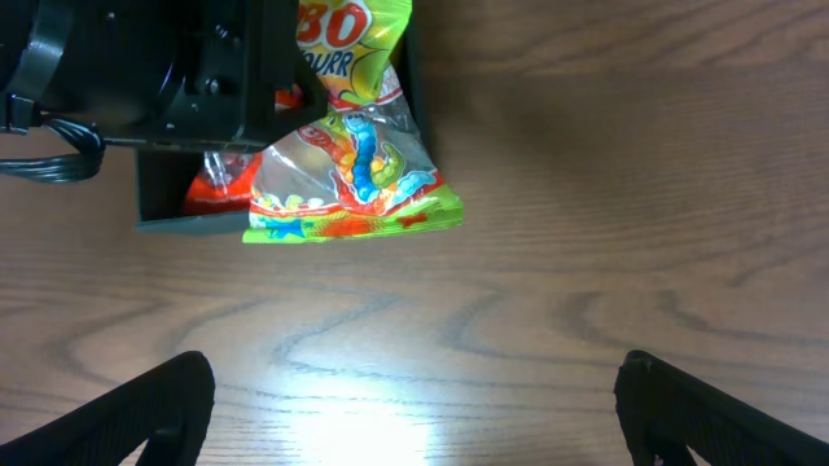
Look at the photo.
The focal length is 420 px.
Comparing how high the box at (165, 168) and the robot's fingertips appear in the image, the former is higher.
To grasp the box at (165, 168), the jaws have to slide left.
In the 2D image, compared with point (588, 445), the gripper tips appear higher.
